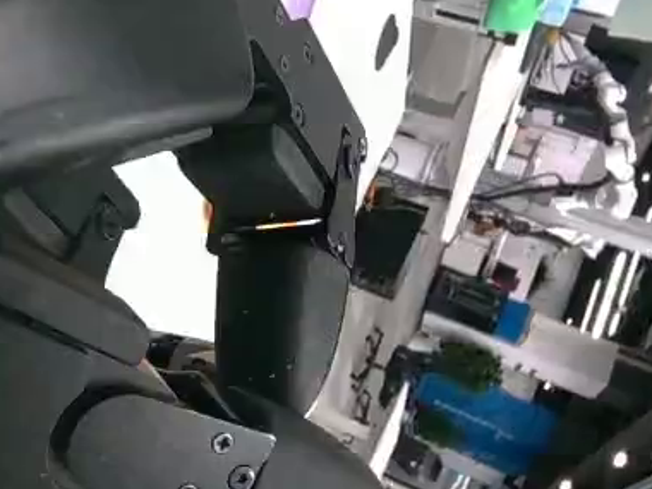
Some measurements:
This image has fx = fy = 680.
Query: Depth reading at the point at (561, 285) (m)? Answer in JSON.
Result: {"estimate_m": 5.2}
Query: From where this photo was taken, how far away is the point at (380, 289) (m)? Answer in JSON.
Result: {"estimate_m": 3.0}
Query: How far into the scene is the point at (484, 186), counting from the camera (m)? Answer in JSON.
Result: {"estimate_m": 2.7}
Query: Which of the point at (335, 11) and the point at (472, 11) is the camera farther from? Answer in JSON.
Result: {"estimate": "point at (472, 11)"}
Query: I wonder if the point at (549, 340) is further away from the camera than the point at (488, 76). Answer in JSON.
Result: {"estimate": true}
